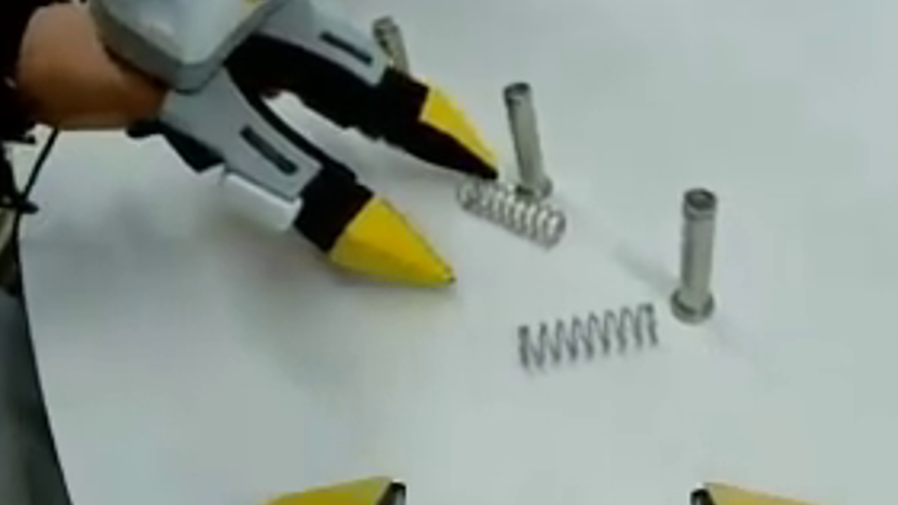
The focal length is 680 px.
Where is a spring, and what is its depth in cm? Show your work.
Position in the image: (611, 330)
Opposite edges: (518, 350), (656, 324)
Apparent size = sqrt((656 - 518)**2 + (350 - 324)**2) = 140 px
Physical size ~ 5.3 cm
Distance = focal length * physical size / apparent size = 680 * 5.3 / 140 = 25.7 cm
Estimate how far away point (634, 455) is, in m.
0.215
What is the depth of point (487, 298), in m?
0.273
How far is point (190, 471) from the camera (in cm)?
22.5
